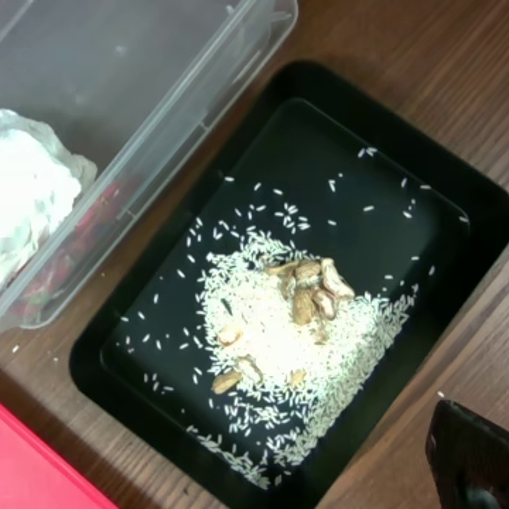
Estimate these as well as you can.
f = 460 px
(1) What tool-frame translation puts the tip on the black tray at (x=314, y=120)? [mm] Tell me briefly.
Solution: 77 mm to the right, 20 mm up and 276 mm forward.
